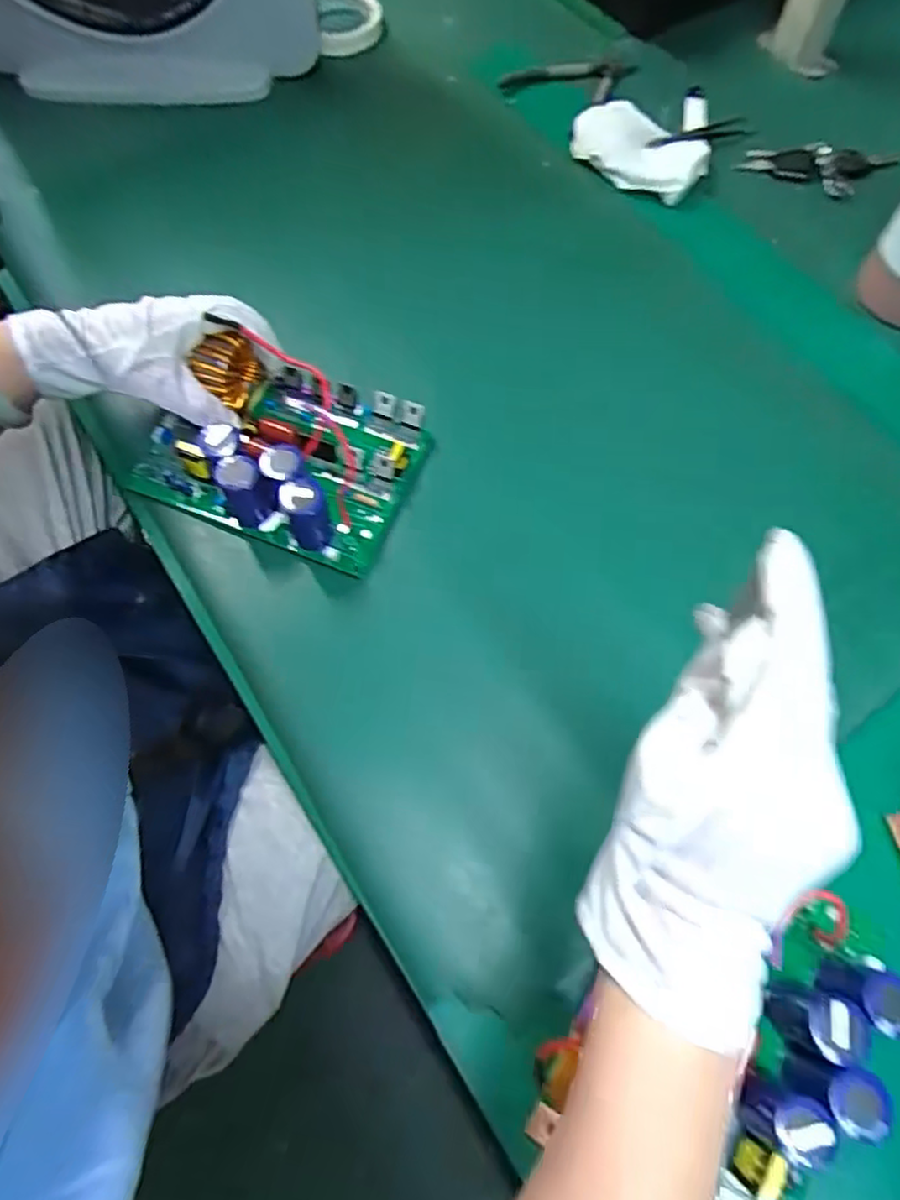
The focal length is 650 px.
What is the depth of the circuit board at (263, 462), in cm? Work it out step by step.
Edge pixels: (161, 414), (395, 520)
Real size: about 18.7 cm
Apparent size = sqrt((395 - 161)^2 + (520 - 414)^2) = 257 px
Depth = focal length * real size / apparent size = 650 * 18.7 / 257 = 47.3 cm
